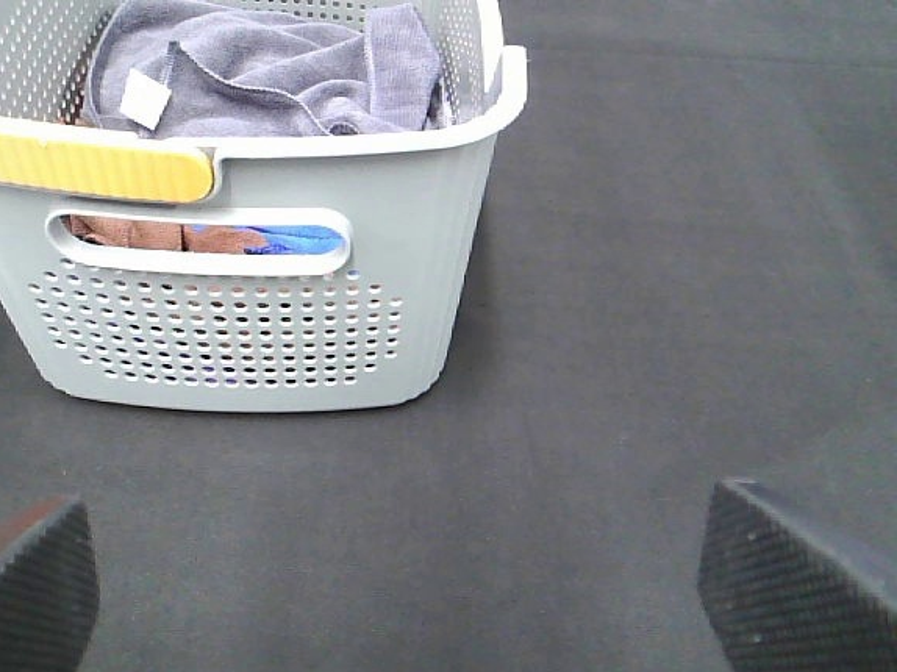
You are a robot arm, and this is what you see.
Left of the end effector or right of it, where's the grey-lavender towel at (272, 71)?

left

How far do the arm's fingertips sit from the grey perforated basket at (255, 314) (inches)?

9.5 inches

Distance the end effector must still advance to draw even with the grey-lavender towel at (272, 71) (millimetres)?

420 millimetres

